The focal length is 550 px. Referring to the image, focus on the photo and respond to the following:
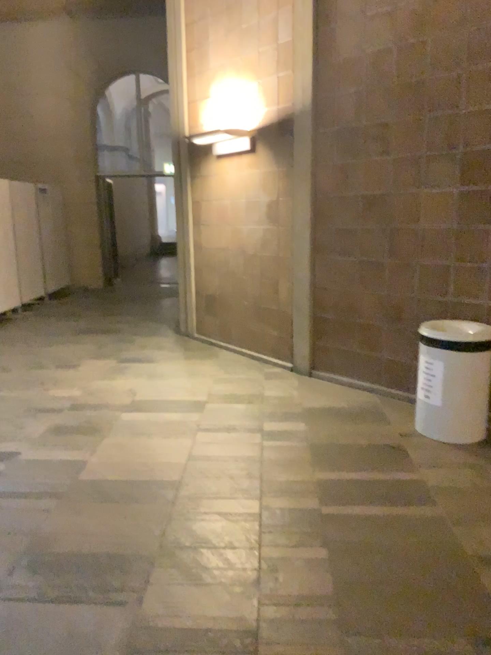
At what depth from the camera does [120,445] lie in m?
3.51

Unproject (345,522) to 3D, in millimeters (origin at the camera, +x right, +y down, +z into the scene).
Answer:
(485, 971, 2639)

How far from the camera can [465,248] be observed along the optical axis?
3736 mm

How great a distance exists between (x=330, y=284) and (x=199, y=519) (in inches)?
98.4

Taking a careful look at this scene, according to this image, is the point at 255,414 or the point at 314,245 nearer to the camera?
the point at 255,414

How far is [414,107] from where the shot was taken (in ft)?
12.6

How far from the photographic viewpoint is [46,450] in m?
3.45

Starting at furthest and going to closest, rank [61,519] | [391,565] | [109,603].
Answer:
[61,519] > [391,565] > [109,603]

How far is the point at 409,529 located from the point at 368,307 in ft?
6.96

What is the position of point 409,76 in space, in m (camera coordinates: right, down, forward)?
(1.15, -1.71, 3.84)

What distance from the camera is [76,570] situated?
2289 mm

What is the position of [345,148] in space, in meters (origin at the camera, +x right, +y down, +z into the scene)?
(0.79, -1.35, 4.29)

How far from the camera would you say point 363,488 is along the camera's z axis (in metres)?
2.95

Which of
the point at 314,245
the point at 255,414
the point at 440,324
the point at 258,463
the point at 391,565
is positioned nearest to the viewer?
the point at 391,565

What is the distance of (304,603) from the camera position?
82.8 inches

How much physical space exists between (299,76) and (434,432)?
118 inches

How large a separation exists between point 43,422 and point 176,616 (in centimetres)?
223

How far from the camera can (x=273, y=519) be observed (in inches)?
105

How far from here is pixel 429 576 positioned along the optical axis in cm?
225

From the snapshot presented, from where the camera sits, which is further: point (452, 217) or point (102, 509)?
point (452, 217)

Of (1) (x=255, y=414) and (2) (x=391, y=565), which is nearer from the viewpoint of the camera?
(2) (x=391, y=565)

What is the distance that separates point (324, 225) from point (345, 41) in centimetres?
139

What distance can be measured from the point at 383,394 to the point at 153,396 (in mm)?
1834
